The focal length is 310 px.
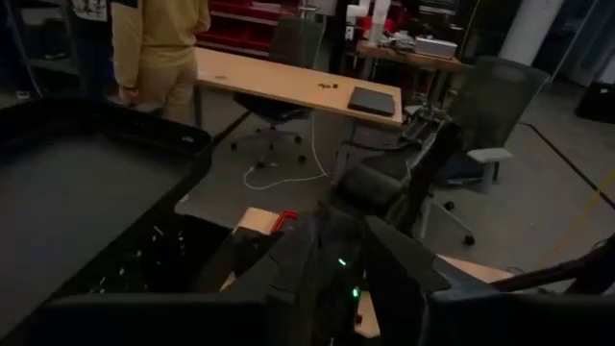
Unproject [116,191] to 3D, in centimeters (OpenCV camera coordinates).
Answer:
(-19.8, 1.6, 31.8)

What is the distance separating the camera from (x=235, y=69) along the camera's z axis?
2155mm

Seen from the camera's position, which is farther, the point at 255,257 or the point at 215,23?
the point at 215,23

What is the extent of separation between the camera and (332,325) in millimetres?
327

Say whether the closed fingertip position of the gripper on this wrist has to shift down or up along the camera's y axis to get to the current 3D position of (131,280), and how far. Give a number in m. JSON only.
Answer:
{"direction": "down", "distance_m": 0.119}

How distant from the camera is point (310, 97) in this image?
1.870m

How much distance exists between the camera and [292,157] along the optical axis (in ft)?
9.152

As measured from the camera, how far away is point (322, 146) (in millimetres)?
2926

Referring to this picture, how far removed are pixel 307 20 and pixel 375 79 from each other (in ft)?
2.329

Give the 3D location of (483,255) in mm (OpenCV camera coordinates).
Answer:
(1155, 525, 2048)

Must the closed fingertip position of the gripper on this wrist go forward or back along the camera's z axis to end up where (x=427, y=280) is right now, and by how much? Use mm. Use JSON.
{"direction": "back", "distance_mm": 47}

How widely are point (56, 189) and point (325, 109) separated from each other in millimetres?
1566

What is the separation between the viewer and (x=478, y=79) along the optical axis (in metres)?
2.041

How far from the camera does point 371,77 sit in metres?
2.501

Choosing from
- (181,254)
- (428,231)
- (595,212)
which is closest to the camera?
(181,254)

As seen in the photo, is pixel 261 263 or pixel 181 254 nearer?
pixel 261 263

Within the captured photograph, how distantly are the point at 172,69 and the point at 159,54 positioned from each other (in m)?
0.091

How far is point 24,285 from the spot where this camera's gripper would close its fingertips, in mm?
256

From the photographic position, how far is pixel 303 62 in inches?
98.03

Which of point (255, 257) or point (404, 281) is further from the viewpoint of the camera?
point (255, 257)

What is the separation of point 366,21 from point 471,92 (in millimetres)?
964

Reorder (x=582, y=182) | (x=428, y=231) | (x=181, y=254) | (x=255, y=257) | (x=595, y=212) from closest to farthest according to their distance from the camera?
(x=181, y=254) → (x=255, y=257) → (x=428, y=231) → (x=595, y=212) → (x=582, y=182)

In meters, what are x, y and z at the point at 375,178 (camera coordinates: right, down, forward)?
(0.076, 0.003, 0.359)

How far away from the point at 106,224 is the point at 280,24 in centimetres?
259.3

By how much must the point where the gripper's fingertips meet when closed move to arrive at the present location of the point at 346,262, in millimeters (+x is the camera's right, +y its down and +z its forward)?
(25, 65, 191)

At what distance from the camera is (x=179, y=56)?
1.544 metres

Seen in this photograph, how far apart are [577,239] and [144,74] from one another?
3.095 m
